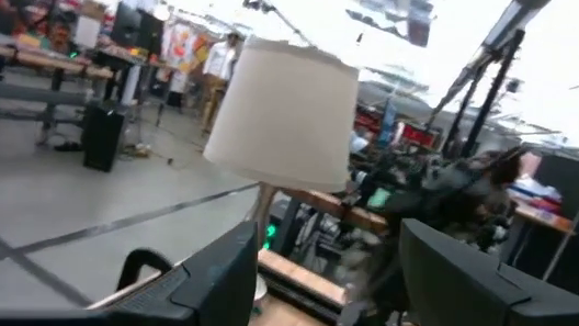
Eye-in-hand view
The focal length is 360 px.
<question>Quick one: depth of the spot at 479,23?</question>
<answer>4.08 metres</answer>
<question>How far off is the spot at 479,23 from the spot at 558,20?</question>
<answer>0.80 metres</answer>
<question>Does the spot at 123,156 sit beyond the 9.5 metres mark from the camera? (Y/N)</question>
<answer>N</answer>
